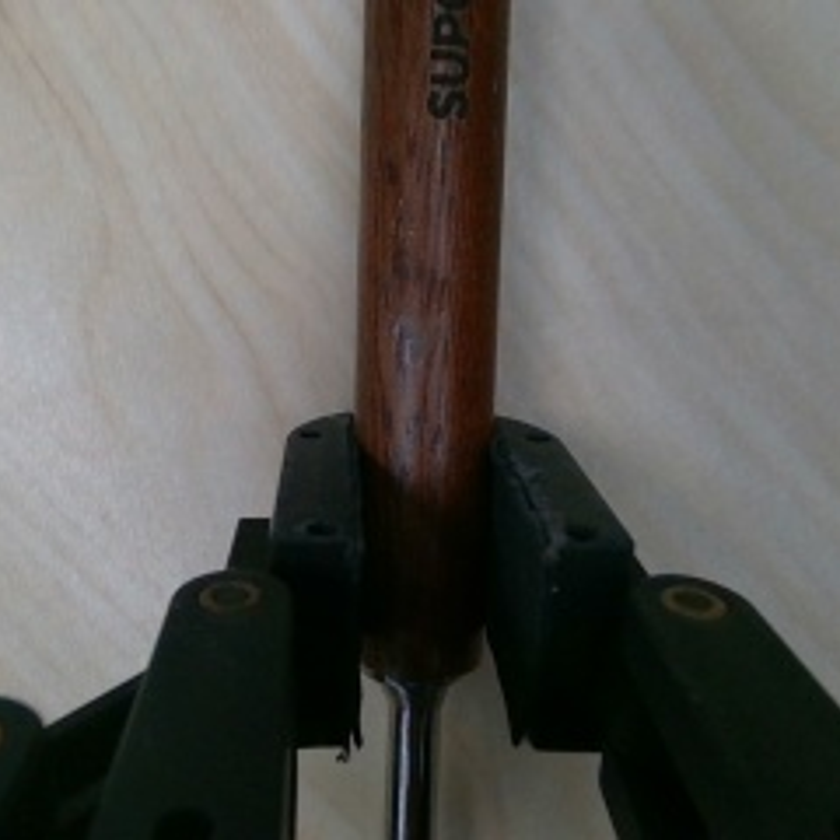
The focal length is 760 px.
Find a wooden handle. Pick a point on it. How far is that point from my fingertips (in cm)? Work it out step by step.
Where the fingertips would meet: at (401, 464), depth ≈ 11.2 cm
Wooden handle: at (432, 43), depth ≈ 7.7 cm
Forward = object depth - fingertip depth = 7.7 - 11.2 = -3.5 cm
Right of the fingertips ≈ 0.0 cm
Down from the fingertips ≈ -4.5 cm
Total distance = √(forward² + right² + down²) = √((-3.5)² + 0.0² + (-4.5)²) = 5.7 cm
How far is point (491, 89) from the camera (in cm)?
7.8
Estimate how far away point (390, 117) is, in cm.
7.8
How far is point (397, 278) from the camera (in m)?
0.079
